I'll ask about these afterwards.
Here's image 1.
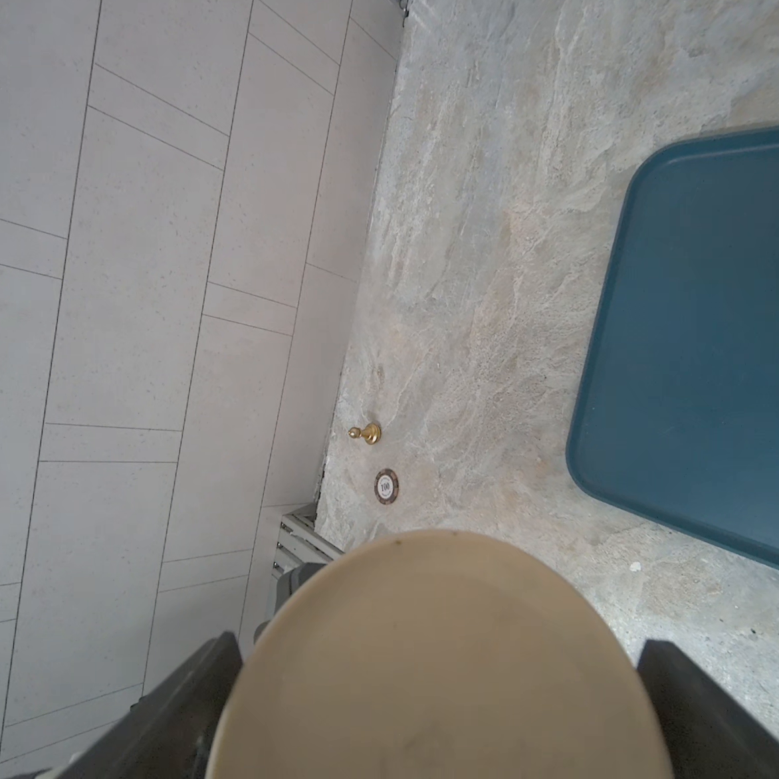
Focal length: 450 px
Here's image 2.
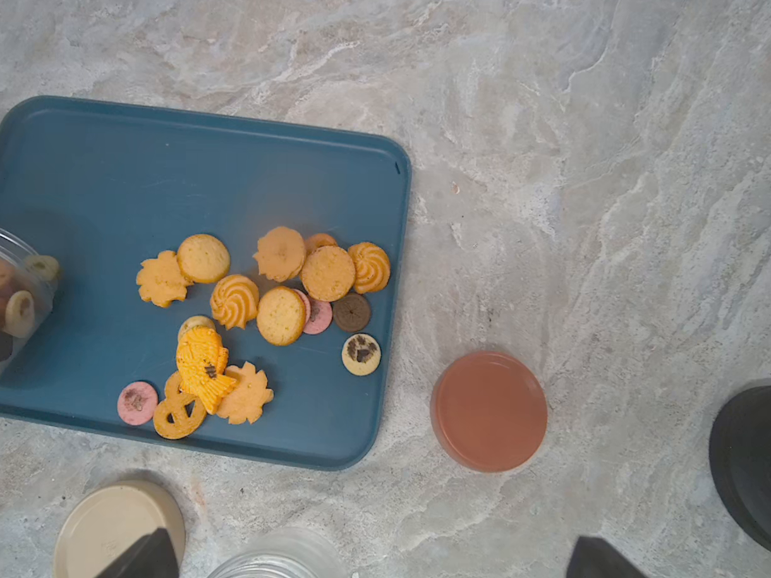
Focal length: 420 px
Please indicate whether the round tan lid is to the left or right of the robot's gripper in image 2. left
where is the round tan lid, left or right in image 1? right
